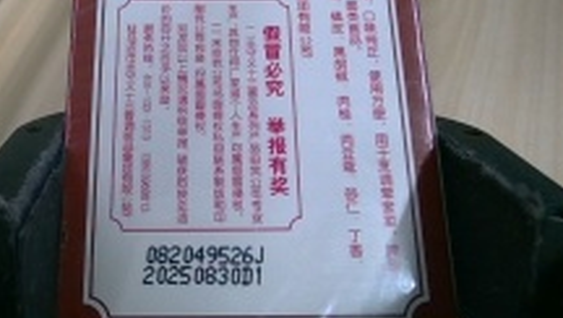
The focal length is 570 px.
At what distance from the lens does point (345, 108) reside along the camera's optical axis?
3.60 inches

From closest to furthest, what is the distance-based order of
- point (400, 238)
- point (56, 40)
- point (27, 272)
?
1. point (27, 272)
2. point (400, 238)
3. point (56, 40)

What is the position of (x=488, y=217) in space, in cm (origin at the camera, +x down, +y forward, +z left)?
(0.8, 8.2, -2.8)

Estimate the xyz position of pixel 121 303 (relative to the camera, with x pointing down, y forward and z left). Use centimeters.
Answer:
(2.1, 8.1, 2.3)

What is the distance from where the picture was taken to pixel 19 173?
0.07m

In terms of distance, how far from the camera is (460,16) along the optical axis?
0.785 feet

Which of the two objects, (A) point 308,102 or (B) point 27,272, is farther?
(A) point 308,102

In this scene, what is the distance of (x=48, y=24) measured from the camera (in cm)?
20.2

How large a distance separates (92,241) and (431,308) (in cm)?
5.0

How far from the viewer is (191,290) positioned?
82mm

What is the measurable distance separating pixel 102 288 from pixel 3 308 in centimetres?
1.7

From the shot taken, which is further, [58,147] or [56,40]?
[56,40]

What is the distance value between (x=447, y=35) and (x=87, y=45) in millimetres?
177

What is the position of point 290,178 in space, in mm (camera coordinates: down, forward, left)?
(3, 88, -1)

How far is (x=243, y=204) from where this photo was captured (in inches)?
3.38

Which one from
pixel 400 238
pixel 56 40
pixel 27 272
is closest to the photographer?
pixel 27 272

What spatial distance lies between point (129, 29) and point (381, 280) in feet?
0.18

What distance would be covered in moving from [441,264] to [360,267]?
0.01 m

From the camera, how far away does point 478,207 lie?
8.4 centimetres

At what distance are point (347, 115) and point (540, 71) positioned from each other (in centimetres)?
16.9

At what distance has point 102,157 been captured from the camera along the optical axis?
84mm

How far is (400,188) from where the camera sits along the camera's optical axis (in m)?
0.09
